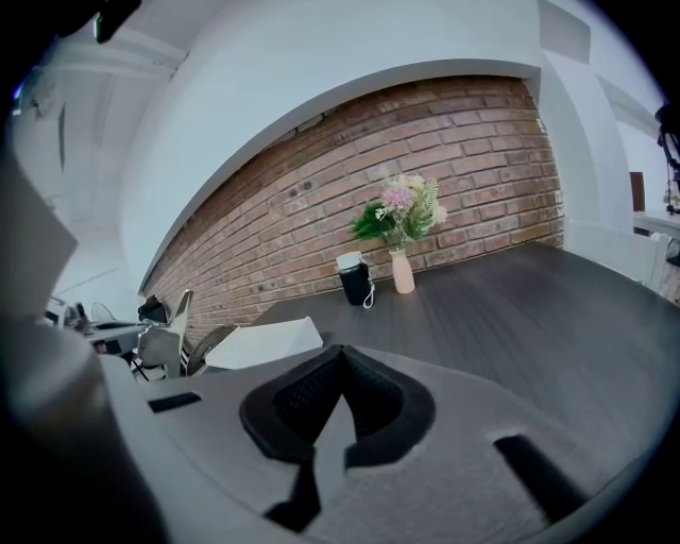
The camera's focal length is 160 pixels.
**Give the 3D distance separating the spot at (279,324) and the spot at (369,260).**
Around 15.5in, point to point.

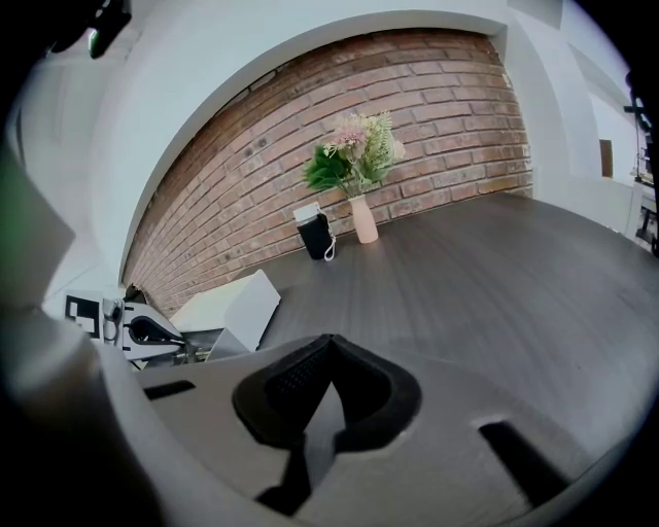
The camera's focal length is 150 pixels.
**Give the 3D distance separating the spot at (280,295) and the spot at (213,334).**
Around 6.5in, point to point.

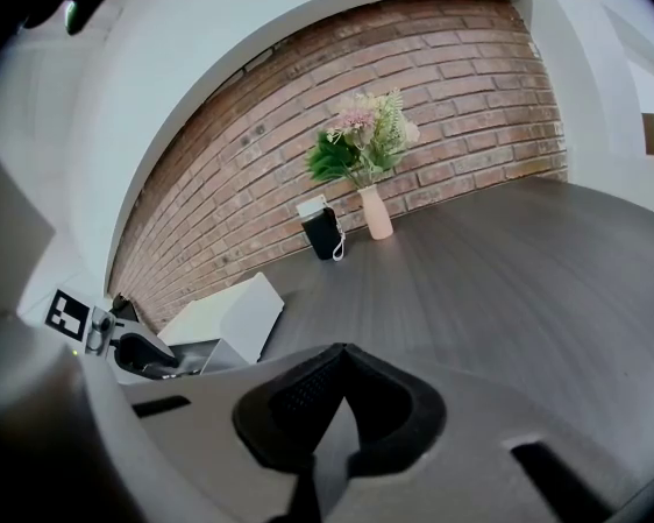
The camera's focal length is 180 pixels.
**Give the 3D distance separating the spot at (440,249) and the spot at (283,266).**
Around 18.4in, point to point.

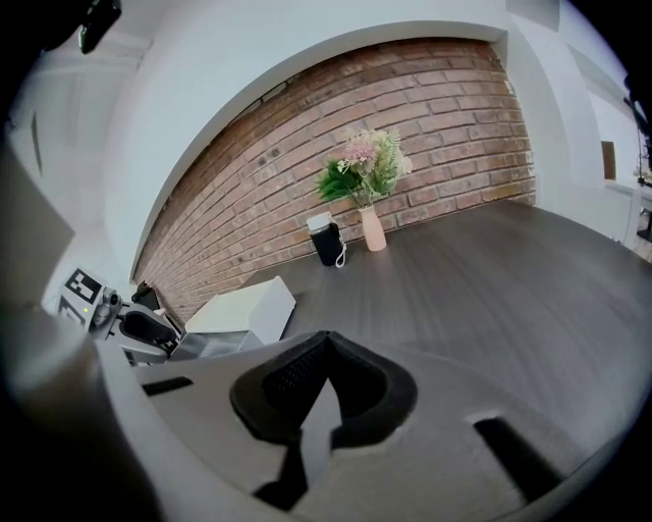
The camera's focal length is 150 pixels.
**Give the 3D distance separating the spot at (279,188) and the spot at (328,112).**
Around 13.3in, point to point.

